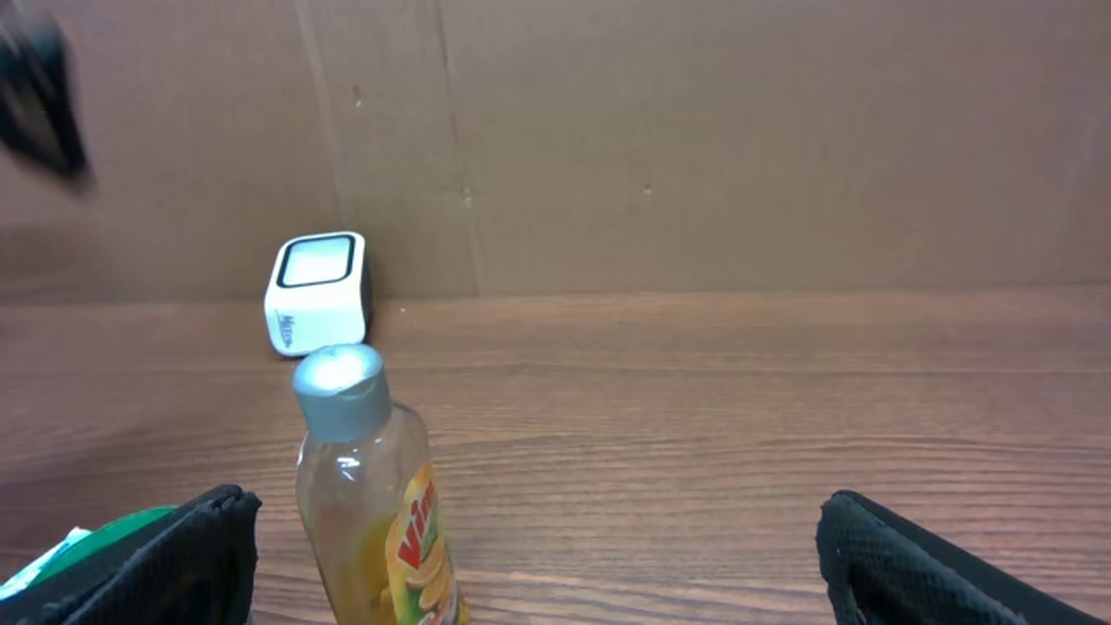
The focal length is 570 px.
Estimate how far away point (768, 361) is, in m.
0.485
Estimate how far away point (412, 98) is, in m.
0.574
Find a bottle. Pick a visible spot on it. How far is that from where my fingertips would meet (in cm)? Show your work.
Where the fingertips would meet: pixel (549, 516), depth ≈ 9.5 cm
Bottle: pixel (368, 502), depth ≈ 20.2 cm
Ahead = object depth - fingertip depth = 20.2 - 9.5 = 10.7 cm
Right of the fingertips ≈ -6.5 cm
Down from the fingertips ≈ 3.5 cm
Total distance = sqrt(ahead^2 + right^2 + down^2) = sqrt(10.7^2 + (-6.5)^2 + 3.5^2) = 13.0 cm
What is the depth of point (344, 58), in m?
0.565
